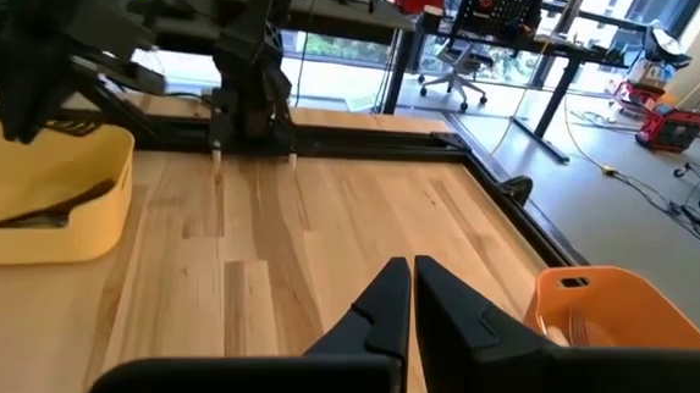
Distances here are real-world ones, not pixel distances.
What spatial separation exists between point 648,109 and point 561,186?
242.2 cm

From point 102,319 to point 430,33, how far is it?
2282mm

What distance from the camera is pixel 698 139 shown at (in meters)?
4.165

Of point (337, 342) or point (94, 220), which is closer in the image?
point (337, 342)

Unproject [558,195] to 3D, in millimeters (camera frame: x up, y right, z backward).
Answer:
(4, 1385, -2534)

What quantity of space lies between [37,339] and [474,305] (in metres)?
0.378

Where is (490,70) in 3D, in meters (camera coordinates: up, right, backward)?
(1.210, 1.348, -3.730)

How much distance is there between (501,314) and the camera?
0.069 metres

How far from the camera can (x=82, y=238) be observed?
1.192 ft

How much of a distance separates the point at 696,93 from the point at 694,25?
0.826 meters

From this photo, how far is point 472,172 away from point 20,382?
2.067 ft

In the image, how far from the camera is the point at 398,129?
0.756 meters

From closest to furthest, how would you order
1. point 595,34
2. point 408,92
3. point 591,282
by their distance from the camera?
point 591,282 < point 408,92 < point 595,34

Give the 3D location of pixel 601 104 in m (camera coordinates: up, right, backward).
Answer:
(1.058, 2.883, -4.357)

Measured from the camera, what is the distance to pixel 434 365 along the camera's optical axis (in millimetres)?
79

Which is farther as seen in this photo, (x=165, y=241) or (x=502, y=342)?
(x=165, y=241)

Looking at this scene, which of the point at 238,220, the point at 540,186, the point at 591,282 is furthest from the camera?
the point at 540,186

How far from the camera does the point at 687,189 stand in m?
3.008

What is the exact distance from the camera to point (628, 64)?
274.1cm

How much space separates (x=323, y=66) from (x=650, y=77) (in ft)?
12.320

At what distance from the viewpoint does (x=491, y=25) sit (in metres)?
2.159

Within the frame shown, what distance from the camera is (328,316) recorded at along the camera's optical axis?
389 millimetres

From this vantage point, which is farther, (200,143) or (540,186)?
(540,186)
